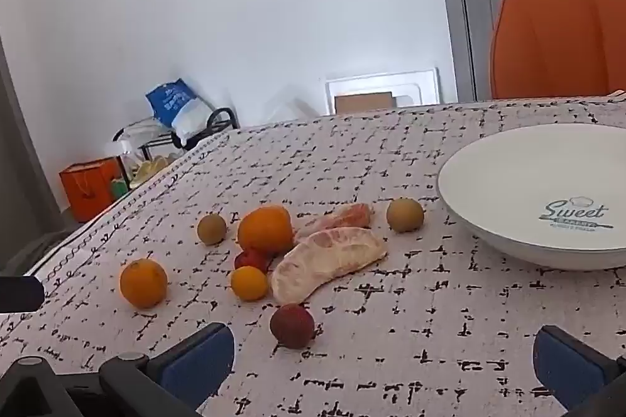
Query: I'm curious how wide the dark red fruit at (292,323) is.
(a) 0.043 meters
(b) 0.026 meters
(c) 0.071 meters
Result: b
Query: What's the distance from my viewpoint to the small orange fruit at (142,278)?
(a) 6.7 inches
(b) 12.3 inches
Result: b
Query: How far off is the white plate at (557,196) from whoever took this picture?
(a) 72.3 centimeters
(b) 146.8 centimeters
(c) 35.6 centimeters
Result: c
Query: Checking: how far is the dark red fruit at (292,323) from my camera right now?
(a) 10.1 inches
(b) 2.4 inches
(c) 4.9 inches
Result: a
